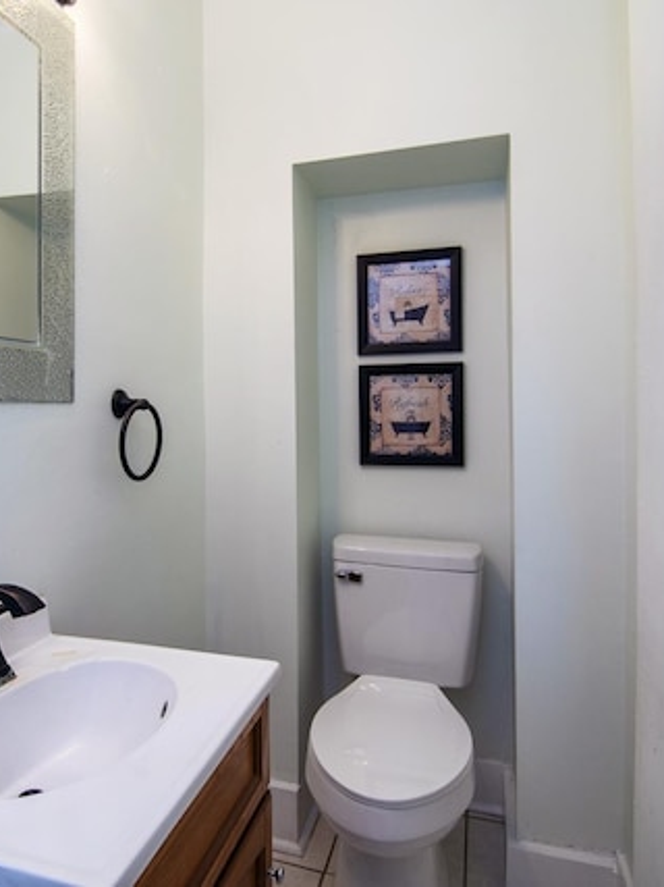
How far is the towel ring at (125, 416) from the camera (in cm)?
128.5
